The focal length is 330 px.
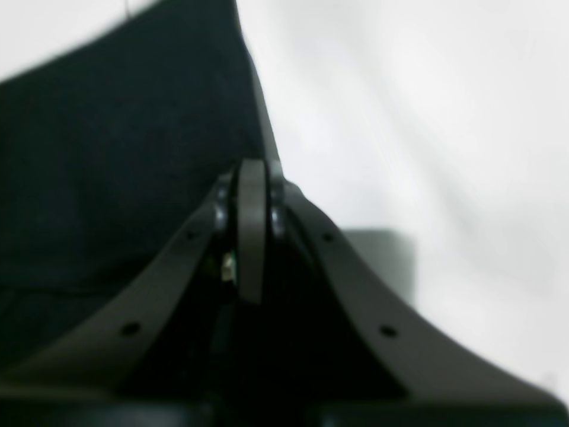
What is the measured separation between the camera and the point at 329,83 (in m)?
0.14

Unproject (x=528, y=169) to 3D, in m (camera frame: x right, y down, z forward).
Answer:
(0.094, -0.017, 0.134)

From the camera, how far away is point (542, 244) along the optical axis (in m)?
0.13

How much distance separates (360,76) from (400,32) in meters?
0.02

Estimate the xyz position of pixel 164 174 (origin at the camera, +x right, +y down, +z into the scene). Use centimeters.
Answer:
(-5.6, -1.8, 14.6)

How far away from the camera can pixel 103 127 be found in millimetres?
148

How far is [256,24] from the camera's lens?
147 mm

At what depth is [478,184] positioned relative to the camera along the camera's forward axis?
136 mm

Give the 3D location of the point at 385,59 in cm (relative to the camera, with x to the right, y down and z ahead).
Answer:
(4.2, -6.5, 14.1)

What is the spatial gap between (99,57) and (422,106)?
0.497 feet

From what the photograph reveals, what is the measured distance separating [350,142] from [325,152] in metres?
0.01

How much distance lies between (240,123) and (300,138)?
0.089 ft

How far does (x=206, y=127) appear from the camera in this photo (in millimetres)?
143

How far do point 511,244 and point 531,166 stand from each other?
0.03 m

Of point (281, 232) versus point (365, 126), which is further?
point (365, 126)

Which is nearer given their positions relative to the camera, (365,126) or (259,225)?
(259,225)

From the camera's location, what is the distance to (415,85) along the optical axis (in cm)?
14.0

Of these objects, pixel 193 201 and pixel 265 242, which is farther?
pixel 193 201

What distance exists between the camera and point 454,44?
0.14 meters

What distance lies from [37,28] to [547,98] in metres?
0.24

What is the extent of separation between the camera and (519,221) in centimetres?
13.4
